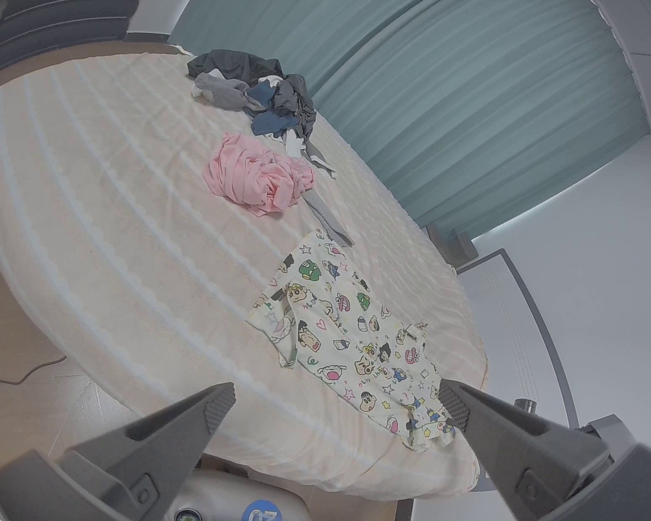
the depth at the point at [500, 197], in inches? 56.6 in.
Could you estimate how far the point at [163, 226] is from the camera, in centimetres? It's 29.3 cm away.
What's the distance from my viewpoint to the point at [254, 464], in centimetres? Maybe 24.1 cm.
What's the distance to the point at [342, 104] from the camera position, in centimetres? Roughly 136.0 cm from the viewpoint.
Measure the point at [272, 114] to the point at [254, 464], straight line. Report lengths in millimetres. Around 858 mm.
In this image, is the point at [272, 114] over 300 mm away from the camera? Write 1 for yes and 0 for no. 1
